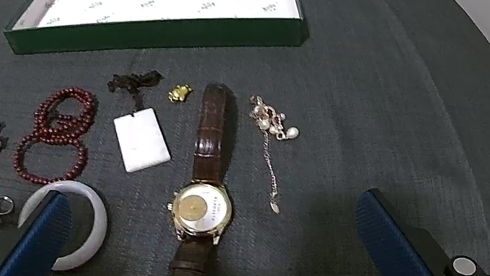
Question: Which side of the image centre has room free of the white rectangular pendant, right or left?
Answer: Right.

Question: Should a rope on the white rectangular pendant be pulled leftwards to centre it in the frame?
Answer: No.

